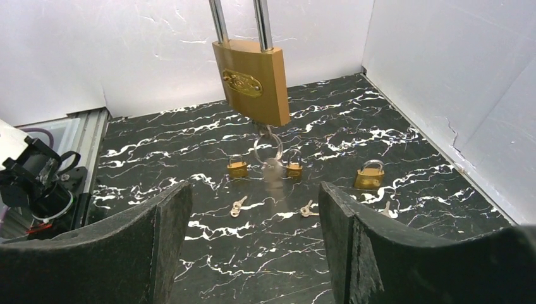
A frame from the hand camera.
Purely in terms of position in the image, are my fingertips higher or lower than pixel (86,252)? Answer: Higher.
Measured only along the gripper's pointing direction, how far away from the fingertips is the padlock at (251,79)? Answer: 52 mm.
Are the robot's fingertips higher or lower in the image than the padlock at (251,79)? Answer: Lower.
